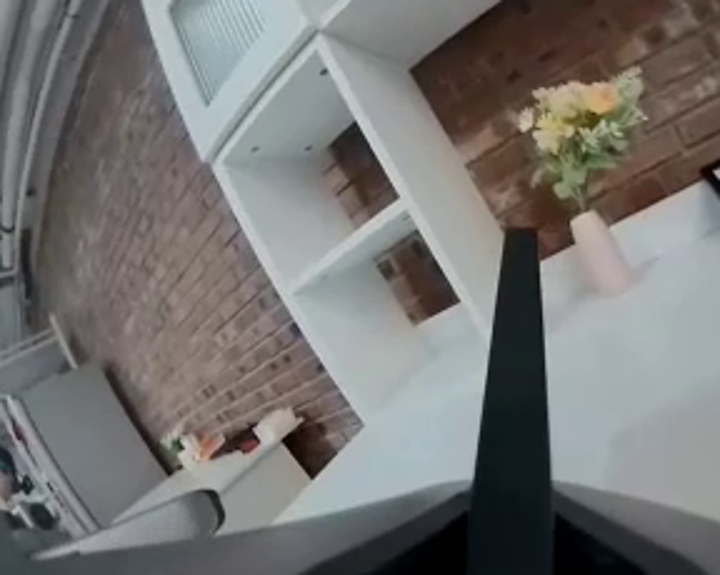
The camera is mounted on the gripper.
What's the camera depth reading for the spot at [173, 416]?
1.862 m
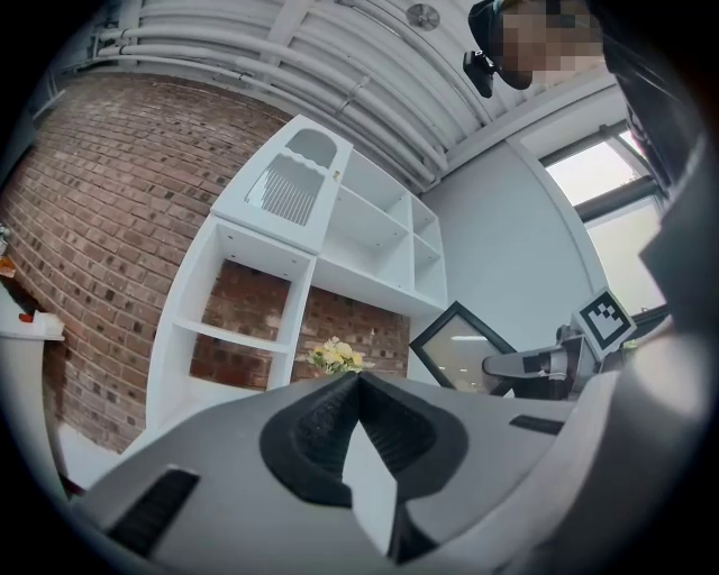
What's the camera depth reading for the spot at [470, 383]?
0.190 m
